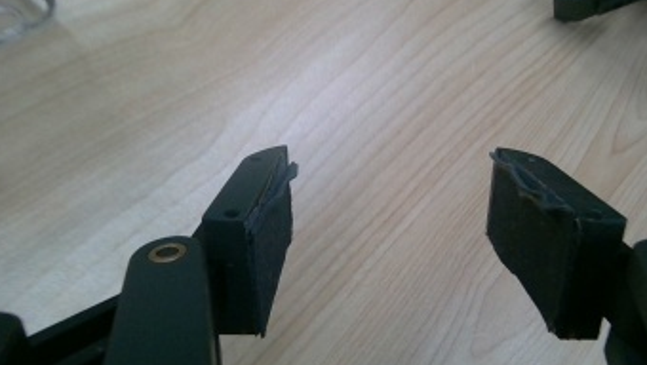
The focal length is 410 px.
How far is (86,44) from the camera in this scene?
6.52 inches

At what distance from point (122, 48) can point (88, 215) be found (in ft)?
0.22

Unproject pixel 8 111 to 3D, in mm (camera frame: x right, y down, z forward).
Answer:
(-112, -26, 153)

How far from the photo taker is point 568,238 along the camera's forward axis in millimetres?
70

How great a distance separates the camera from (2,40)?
0.525ft

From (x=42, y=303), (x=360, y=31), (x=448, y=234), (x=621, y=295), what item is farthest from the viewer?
(x=360, y=31)

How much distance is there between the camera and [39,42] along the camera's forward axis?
0.533 feet

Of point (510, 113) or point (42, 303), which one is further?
point (510, 113)

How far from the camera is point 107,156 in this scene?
154mm

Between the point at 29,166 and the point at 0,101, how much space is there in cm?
2.7

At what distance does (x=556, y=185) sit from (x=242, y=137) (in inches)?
4.63

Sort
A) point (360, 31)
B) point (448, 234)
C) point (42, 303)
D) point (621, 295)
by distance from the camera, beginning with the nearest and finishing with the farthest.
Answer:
point (621, 295) → point (42, 303) → point (448, 234) → point (360, 31)

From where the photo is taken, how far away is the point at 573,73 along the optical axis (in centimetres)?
21.0

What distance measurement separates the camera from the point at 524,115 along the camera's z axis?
0.640 ft

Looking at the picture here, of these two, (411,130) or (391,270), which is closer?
(391,270)

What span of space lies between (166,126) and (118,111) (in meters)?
0.02

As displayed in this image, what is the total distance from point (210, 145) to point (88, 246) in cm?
5.3

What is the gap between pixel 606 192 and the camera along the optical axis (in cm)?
19.0

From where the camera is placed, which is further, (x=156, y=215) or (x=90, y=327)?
(x=156, y=215)

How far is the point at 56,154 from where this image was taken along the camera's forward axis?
0.15 m

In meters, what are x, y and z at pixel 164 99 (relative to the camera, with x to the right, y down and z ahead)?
(-0.062, -0.032, 0.164)

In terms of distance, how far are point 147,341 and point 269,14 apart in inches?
6.37

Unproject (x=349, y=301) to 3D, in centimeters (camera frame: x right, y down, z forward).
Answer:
(1.0, 4.4, 15.4)
